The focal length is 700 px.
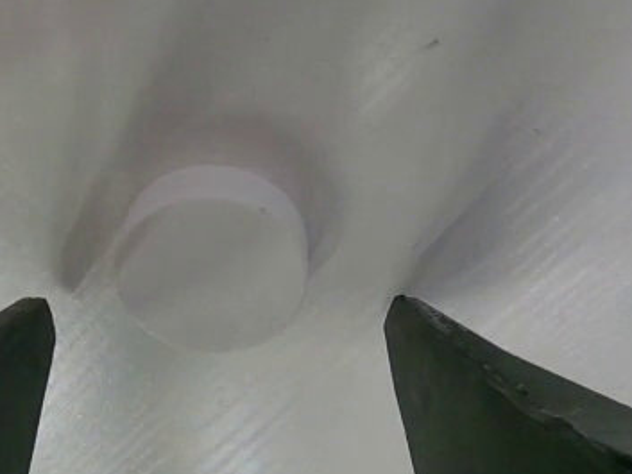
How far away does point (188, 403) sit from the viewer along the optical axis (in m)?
0.168

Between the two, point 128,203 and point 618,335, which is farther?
point 618,335

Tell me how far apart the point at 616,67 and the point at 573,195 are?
1.03 inches

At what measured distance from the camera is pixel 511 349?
6.49 inches

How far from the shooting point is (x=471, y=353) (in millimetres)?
111

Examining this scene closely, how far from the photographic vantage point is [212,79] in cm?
12.6

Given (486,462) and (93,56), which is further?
(93,56)

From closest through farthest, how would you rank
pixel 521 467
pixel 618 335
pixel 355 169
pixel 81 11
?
pixel 521 467
pixel 81 11
pixel 355 169
pixel 618 335

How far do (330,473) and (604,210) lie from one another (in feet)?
0.306

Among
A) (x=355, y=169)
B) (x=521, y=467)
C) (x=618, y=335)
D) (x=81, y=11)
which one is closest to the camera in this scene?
(x=521, y=467)

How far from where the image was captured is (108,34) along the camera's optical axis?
4.73 inches

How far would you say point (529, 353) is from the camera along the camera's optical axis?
166 mm

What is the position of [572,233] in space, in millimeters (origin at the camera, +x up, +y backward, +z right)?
(1, -149, 51)

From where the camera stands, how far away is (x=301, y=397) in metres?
0.169

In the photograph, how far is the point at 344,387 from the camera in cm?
16.8

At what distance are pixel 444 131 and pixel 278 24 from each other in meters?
0.037

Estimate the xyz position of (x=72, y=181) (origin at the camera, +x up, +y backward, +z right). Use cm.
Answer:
(1.1, -13.5, -4.9)

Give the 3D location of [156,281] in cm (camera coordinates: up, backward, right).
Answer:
(-0.9, -14.0, -3.3)

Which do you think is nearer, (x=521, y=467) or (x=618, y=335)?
(x=521, y=467)

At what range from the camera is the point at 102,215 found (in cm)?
13.9

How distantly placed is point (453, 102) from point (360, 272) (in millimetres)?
40

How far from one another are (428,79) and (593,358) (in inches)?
3.15
